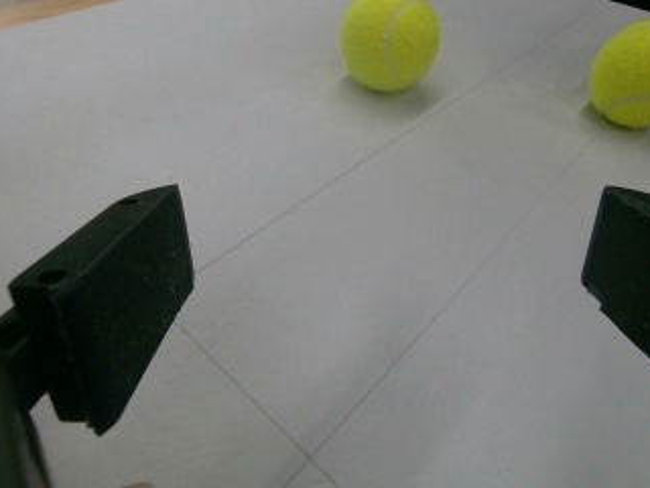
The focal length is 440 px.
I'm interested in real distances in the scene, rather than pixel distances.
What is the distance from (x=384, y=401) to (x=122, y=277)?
11.4 cm

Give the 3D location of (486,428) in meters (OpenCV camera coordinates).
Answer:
(0.058, 0.066, 0.153)

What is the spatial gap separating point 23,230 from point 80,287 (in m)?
0.179

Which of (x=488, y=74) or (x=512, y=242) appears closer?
(x=512, y=242)

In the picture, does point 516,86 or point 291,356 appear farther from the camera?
point 516,86

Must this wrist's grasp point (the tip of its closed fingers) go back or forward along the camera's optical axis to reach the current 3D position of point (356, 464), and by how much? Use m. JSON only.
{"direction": "forward", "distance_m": 0.038}

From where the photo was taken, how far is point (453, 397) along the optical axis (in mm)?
160

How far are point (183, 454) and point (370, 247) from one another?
0.115 metres

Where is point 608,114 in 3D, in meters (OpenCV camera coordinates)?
(0.192, -0.087, 0.282)

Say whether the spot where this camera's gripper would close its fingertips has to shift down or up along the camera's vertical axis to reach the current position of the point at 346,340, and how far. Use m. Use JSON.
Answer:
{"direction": "down", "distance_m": 0.043}

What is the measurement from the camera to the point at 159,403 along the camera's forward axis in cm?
15.8

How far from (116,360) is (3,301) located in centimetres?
14.6

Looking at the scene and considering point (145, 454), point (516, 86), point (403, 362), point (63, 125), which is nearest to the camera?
point (145, 454)

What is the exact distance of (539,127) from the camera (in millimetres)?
289

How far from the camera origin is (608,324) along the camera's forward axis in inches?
7.18

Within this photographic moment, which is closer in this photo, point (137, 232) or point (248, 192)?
point (137, 232)

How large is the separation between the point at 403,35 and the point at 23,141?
227 millimetres

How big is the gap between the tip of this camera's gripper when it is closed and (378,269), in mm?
97

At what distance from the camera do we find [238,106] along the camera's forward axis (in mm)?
292

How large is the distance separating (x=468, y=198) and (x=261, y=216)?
11.2 cm

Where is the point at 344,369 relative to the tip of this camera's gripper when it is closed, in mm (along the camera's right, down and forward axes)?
(-6, 52, 61)

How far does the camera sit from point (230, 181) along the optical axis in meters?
0.240

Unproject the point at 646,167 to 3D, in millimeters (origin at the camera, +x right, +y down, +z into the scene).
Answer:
(203, -48, 261)

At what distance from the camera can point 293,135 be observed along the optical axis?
272 mm

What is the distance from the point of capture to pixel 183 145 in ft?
0.858

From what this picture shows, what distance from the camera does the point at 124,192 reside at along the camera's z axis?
23.2 centimetres

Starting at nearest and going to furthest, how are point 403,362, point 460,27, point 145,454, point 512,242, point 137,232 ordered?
point 137,232, point 145,454, point 403,362, point 512,242, point 460,27
